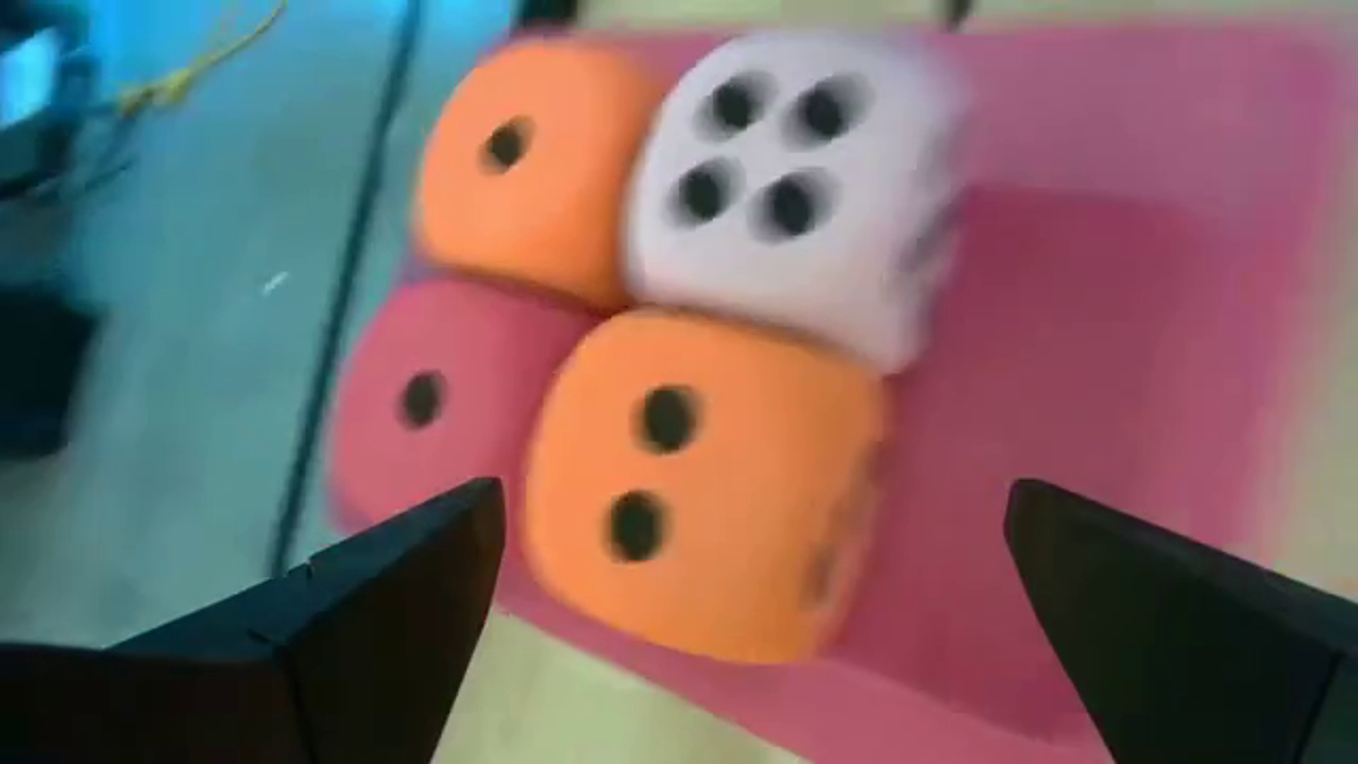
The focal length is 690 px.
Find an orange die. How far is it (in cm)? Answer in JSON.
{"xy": [709, 436], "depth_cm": 15.7}
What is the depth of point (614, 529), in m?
0.16
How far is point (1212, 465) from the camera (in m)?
0.19
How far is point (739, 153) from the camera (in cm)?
17.3
